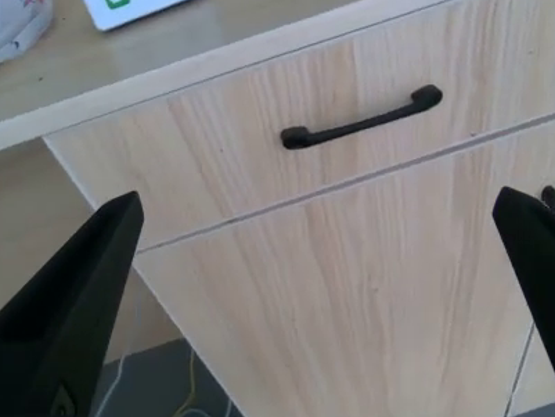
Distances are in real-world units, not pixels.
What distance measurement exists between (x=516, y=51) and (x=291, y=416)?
665 millimetres

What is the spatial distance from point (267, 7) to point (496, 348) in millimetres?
738

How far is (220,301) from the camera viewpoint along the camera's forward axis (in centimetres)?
49.1

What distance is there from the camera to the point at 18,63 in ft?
1.217

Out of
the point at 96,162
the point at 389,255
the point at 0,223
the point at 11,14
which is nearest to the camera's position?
the point at 96,162

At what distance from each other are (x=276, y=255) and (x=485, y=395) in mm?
811

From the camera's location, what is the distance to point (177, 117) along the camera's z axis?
0.322m

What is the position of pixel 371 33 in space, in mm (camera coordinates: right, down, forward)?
(65, -121, 319)

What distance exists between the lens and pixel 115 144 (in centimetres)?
32.3

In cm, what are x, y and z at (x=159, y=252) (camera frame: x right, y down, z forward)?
(-10.5, 4.0, 41.3)

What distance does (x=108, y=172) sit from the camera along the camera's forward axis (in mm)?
338

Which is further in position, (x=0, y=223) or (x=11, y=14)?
(x=0, y=223)

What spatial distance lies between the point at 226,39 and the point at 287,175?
0.117m

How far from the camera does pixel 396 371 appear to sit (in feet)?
2.516

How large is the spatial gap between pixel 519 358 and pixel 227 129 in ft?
2.732

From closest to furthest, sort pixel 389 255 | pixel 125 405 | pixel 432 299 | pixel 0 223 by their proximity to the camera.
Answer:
pixel 389 255
pixel 432 299
pixel 0 223
pixel 125 405

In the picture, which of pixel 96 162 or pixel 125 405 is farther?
pixel 125 405

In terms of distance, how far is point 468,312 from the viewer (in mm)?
682

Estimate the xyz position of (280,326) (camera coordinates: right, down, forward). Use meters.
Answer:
(0.004, 0.146, 0.562)

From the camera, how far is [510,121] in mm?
421

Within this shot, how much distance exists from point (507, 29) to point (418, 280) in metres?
0.321

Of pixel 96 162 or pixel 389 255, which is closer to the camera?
pixel 96 162

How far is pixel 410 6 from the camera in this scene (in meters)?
0.316
